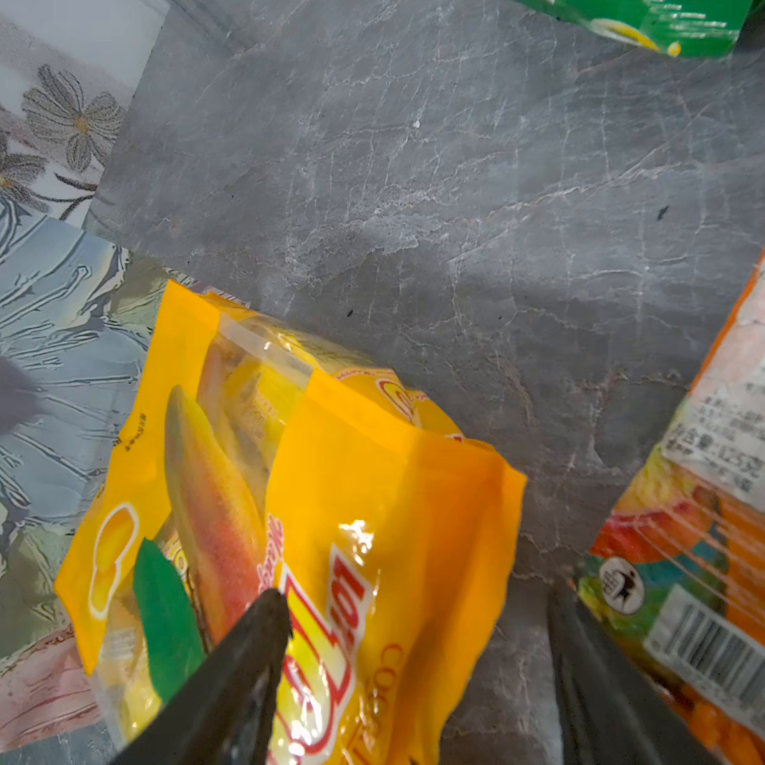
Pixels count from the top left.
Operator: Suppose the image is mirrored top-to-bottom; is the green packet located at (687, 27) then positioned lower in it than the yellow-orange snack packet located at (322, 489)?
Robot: yes
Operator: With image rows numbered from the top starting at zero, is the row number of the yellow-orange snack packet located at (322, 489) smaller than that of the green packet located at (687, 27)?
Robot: no
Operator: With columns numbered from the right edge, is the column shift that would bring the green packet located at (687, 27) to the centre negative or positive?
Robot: positive
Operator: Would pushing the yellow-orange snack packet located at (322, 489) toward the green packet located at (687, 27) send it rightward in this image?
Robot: yes
